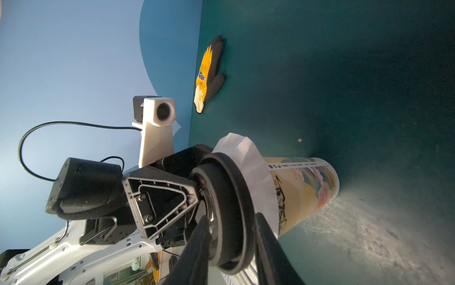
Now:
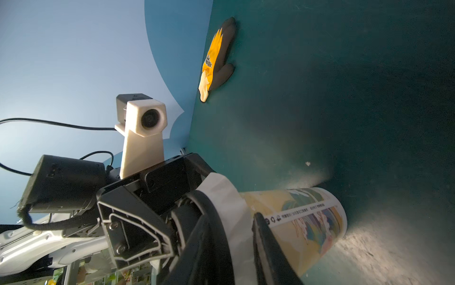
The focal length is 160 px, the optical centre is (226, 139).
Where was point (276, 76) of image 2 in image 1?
[262, 75]
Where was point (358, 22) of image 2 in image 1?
[319, 21]
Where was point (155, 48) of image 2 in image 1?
[151, 71]
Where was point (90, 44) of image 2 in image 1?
[91, 72]
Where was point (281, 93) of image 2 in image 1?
[268, 88]
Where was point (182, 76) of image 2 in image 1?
[177, 93]
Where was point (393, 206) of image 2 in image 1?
[370, 154]
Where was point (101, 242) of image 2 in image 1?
[110, 258]
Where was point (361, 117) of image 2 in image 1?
[334, 90]
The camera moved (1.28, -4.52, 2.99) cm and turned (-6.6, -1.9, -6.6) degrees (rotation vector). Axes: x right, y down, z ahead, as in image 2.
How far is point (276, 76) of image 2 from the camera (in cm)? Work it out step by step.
In image 1: (262, 75)
Lens distortion: small, but non-square pixels can throw off triangulation
Estimated depth: about 27.4 cm
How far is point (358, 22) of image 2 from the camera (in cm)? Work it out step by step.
In image 1: (319, 21)
Lens distortion: small, but non-square pixels can throw off triangulation
Estimated depth: about 18.1 cm
